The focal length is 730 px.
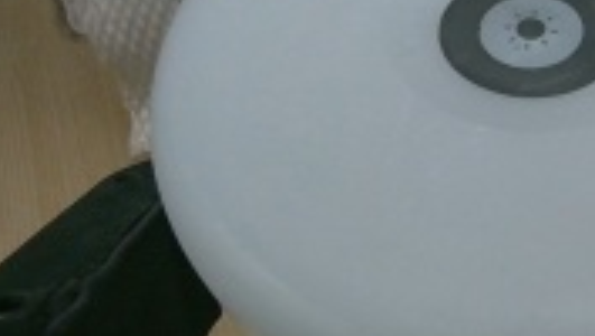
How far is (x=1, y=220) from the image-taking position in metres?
0.241

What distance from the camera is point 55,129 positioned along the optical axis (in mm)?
258

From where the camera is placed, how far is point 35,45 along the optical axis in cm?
28.6

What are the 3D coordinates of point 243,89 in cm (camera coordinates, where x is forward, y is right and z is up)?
(7.0, -0.5, 0.7)

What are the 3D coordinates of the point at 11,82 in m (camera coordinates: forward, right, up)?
(0.277, -0.095, 0.030)

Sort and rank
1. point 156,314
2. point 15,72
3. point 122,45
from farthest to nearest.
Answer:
1. point 15,72
2. point 122,45
3. point 156,314

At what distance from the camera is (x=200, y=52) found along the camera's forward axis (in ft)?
0.244

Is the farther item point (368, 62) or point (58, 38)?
point (58, 38)

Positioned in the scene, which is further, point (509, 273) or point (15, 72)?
point (15, 72)

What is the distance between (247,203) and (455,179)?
0.017 meters

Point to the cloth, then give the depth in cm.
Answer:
[112,1], 17.0 cm

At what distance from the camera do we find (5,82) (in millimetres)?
277

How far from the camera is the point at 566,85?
61 millimetres

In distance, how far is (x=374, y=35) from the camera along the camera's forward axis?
6.9 cm

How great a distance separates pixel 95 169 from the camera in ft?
0.799

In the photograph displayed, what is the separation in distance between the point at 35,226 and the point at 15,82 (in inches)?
2.55
